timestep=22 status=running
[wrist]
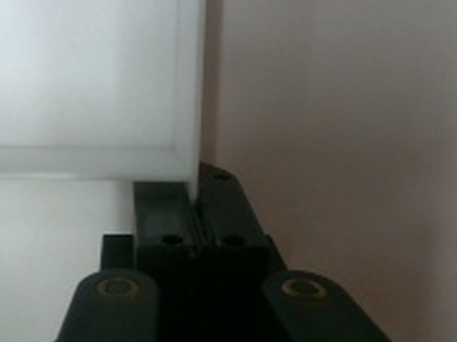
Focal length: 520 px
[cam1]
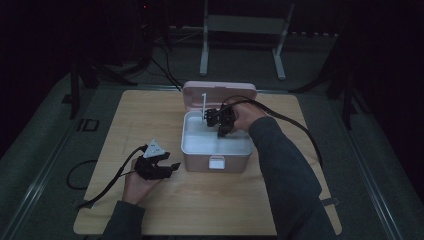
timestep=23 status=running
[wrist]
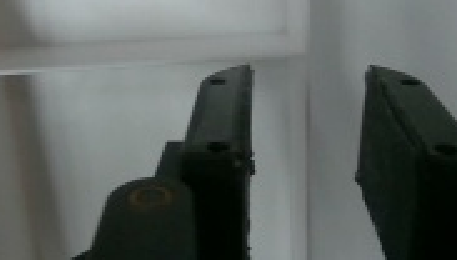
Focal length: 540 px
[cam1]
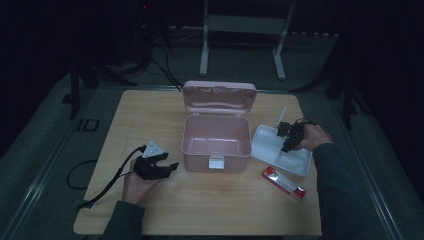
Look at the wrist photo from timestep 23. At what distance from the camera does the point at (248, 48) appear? 13.9 centimetres
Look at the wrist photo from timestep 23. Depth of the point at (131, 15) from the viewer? 13.7 centimetres
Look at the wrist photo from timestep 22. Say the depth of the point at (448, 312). 20.0 centimetres
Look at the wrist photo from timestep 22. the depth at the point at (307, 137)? 18.3 centimetres
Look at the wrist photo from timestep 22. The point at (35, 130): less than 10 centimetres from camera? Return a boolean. false
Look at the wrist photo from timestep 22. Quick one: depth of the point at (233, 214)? 9.8 centimetres
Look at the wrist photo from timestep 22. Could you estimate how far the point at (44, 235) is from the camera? 17.2 centimetres
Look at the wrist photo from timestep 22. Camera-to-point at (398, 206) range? 19.2 centimetres
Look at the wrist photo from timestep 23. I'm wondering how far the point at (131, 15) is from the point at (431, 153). 8.9 centimetres
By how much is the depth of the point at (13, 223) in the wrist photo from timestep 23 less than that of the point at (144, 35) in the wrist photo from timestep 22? 2.7 centimetres
